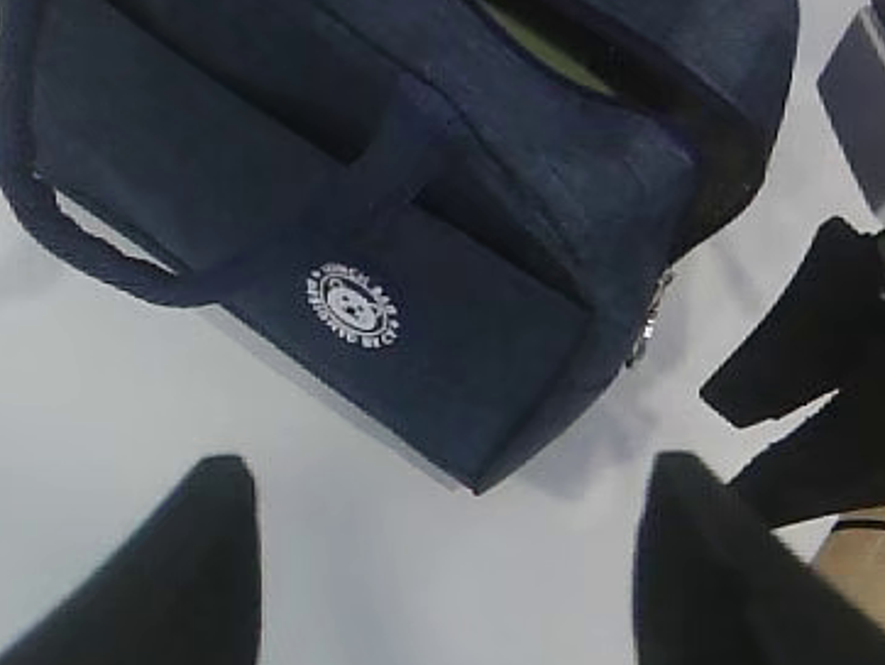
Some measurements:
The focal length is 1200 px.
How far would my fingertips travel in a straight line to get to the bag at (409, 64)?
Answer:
5.9 inches
